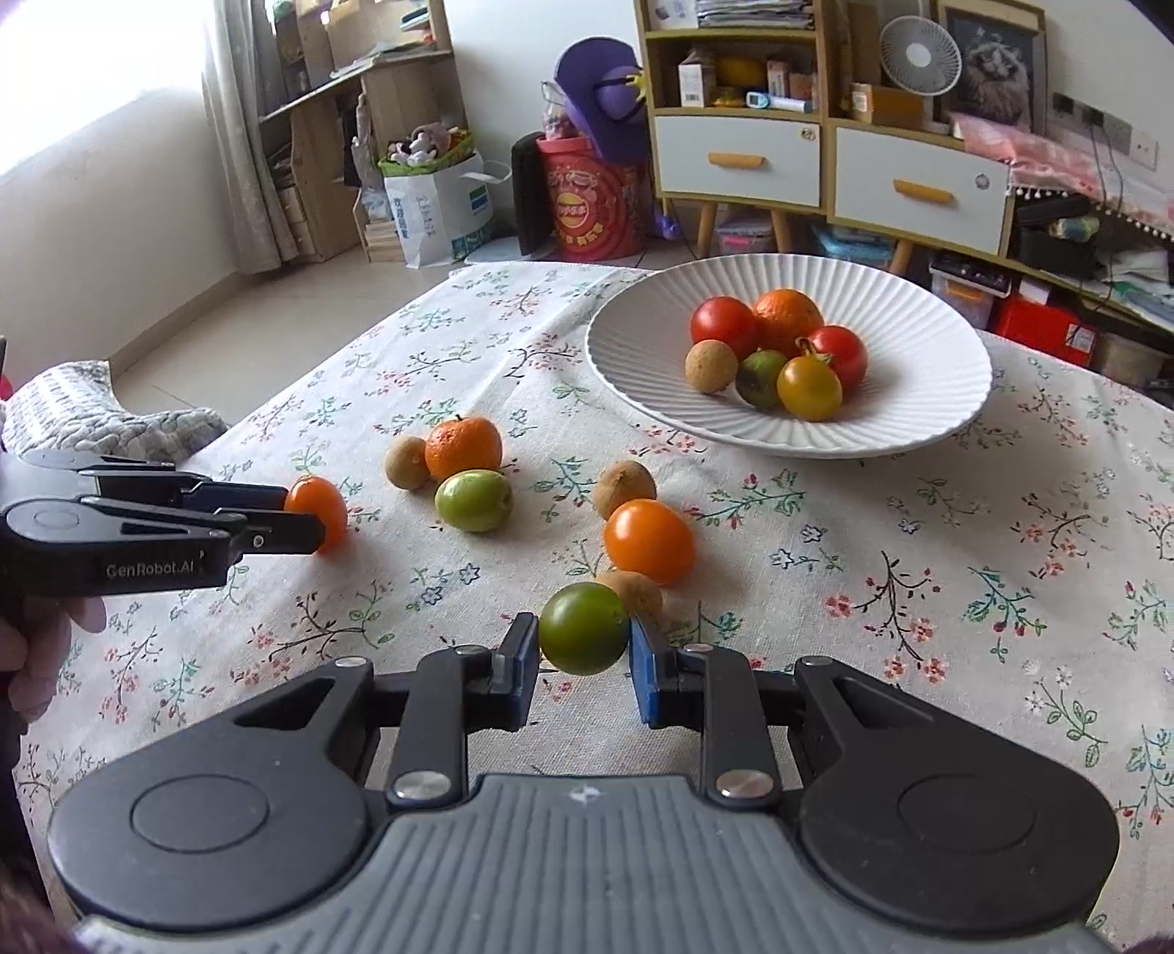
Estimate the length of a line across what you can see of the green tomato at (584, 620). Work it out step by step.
Physical span ≈ 2.4 cm
Endpoints: (584, 582), (584, 675)
Span in pixels = 675 - 582 = 93 px
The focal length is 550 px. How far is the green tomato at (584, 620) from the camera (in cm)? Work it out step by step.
Depth = focal length · physical span / span in pixels = 550 · 2.4 / 93 = 14.2 cm
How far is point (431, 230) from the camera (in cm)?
144.7
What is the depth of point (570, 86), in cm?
99.8
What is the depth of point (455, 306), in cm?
43.4
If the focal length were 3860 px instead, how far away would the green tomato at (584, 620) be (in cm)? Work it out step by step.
Depth = focal length · physical span / span in pixels = 3860 · 2.4 / 93 = 99.6 cm
